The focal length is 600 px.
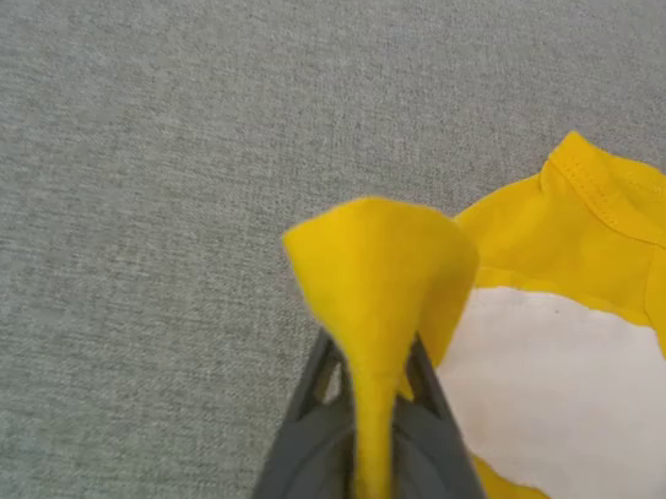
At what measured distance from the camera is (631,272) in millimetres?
181

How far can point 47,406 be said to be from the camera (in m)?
0.14

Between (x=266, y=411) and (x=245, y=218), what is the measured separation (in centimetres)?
5.3

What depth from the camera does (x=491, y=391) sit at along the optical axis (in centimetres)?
15.2

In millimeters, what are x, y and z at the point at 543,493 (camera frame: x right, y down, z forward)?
(49, 57, 139)

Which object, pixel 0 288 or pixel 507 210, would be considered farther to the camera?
pixel 507 210

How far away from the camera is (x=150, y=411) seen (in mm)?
141

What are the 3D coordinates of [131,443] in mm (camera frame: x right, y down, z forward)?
(-43, 42, 137)

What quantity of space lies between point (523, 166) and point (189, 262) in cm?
11.4

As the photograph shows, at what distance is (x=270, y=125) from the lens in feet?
0.62

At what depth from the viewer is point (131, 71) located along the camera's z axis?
191 mm

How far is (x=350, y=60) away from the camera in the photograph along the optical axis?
21.4 cm

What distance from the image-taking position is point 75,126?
17.6cm

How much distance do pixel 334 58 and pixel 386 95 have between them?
2.3 cm

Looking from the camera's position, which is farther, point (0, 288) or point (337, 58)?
point (337, 58)

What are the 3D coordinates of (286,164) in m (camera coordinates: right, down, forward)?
(-0.014, -0.025, 0.183)

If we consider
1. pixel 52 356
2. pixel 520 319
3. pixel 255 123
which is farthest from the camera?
pixel 255 123

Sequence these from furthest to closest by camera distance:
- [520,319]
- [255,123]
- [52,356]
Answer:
[255,123] > [520,319] > [52,356]

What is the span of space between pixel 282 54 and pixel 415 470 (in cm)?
16.9

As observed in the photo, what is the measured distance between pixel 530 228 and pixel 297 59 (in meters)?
0.10

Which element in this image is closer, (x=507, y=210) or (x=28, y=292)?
(x=28, y=292)

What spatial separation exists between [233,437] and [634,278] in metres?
0.12

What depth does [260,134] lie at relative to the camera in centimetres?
18.7
